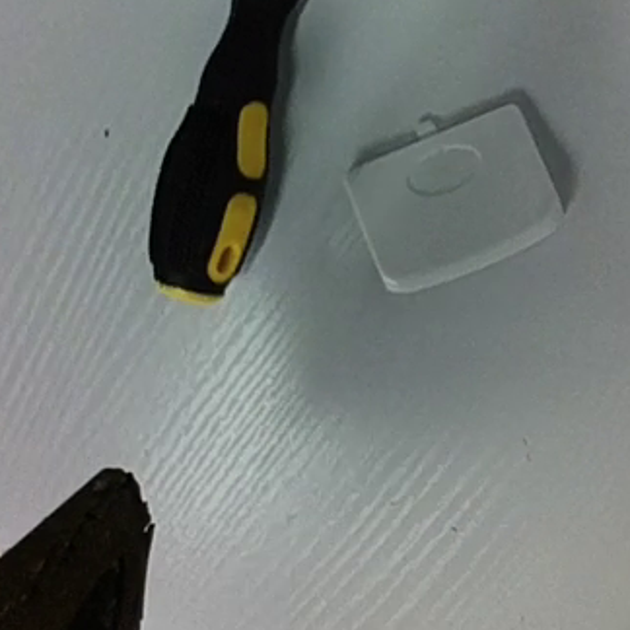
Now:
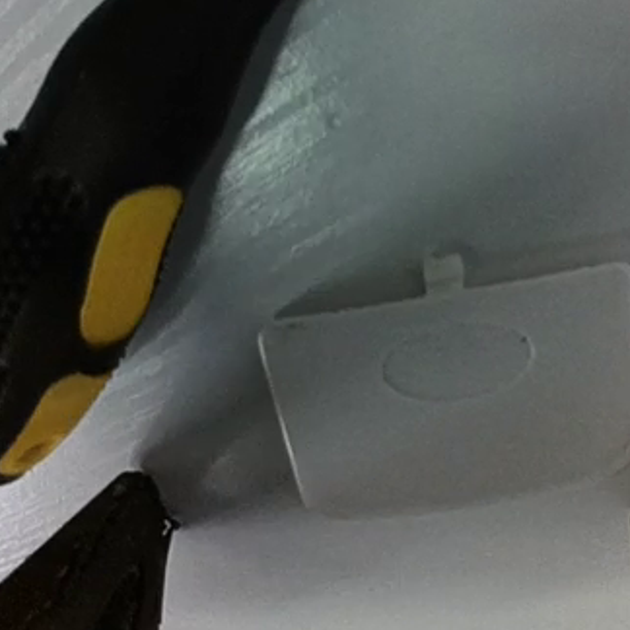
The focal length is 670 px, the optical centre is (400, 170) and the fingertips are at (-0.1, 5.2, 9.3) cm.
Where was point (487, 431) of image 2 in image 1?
[477, 207]
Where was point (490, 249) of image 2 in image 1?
[444, 114]
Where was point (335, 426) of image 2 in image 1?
[394, 225]
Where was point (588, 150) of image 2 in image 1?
[464, 57]
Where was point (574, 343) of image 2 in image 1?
[501, 147]
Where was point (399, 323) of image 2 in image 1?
[411, 156]
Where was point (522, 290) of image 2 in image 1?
[465, 127]
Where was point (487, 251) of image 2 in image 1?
[443, 115]
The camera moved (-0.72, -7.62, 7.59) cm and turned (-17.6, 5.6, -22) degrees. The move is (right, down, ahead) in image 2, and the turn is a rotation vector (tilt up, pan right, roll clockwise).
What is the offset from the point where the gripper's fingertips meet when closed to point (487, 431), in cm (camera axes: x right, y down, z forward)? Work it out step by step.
In image 1: (477, 207)
Lens distortion: noticeable, but triangulation still works here
Corrected for the turn = (477, 207) rotated by (17.6, -5.6, 22) degrees = (433, 17)
Disparity in y = 17 - 431 = -414 px
Pixels from centre = 17 - 170 = -153 px
Depth = (focal length × move down - pixels from centre × move ahead) / disparity = (670 × (-7.62) - (-153) × 7.59) / (-414) = (-5105.4 - (-1161.27)) / (-414) = -3944.13 / (-414) = 9.5 cm
Right of the camera ≈ 1.3 cm
Down from the camera ≈ 3.9 cm
Offset = (right, down, depth) - fingertips = (1.3, 3.9, 9.5) - (-0.1, 5.2, 9.3) = (1.4, -1.3, 0.2) cm
If I closed now, would that point be between the fingertips? maybe
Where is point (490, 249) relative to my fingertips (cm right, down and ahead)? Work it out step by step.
In image 1: (444, 114)
Lens distortion: small
Corrected for the turn = (444, 114) rotated by (17.6, -5.6, 22) degrees = (441, -90)
Disparity in y = -90 - 249 = -339 px
Pixels from centre = -90 - 170 = -260 px
Depth = (focal length × move down - pixels from centre × move ahead) / disparity = (670 × (-7.62) - (-260) × 7.59) / (-339) = (-5105.4 - (-1973.4)) / (-339) = -3132 / (-339) = 9.2 cm
Right of the camera = (x - centre x) × depth / focal length = (490 - 400) × 9.2 / 670 = 1.2 cm
Down from the camera = (y - centre y) × depth / focal length = (249 - 170) × 9.2 / 670 = 1.1 cm
Offset = (right, down, depth) - fingertips = (1.2, 1.1, 9.2) - (-0.1, 5.2, 9.3) = (1.3, -4.1, -0.1) cm
If I closed now, would that point be between the fingertips? no
